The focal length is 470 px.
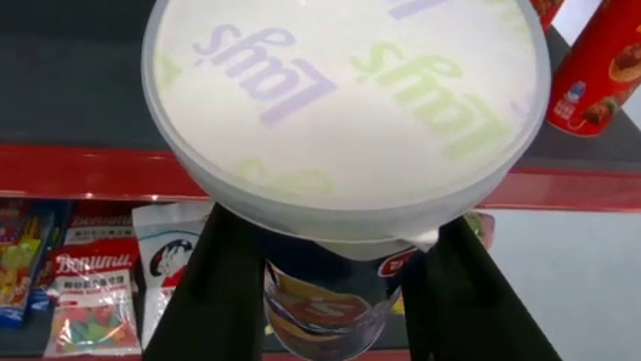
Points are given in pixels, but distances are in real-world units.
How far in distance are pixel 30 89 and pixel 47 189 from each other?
96 millimetres

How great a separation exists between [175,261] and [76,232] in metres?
0.18

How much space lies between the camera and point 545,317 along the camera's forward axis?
151.7cm

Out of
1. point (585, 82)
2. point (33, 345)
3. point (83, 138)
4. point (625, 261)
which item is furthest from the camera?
point (625, 261)

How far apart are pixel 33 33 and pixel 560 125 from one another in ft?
1.66

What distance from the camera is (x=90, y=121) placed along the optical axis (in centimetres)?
36.8

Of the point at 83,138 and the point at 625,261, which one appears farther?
the point at 625,261

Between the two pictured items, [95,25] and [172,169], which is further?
[95,25]

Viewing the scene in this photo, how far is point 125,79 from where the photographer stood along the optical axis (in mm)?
411

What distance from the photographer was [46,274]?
2.219 feet

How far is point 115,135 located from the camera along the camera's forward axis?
0.36 m

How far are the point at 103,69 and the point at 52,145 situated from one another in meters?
0.11

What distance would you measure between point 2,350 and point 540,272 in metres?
1.54

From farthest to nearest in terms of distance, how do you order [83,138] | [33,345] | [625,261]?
[625,261], [33,345], [83,138]

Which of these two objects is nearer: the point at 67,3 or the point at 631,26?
the point at 631,26

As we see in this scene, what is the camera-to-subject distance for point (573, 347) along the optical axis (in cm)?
149.0

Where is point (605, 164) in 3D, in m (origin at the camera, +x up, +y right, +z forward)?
(0.014, 0.251, 0.433)

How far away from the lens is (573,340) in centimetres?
150.5

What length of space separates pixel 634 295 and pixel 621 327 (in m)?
0.15

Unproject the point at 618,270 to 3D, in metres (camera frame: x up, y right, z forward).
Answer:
(-0.310, 1.030, 1.706)

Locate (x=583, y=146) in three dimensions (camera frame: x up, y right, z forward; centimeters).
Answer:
(3.0, 23.6, 44.2)

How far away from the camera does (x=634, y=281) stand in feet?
5.55

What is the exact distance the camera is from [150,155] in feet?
1.16
